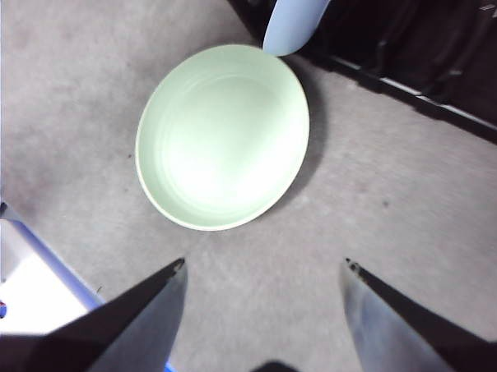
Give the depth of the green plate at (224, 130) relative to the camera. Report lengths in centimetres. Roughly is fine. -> 41
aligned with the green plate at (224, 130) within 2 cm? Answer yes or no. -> no
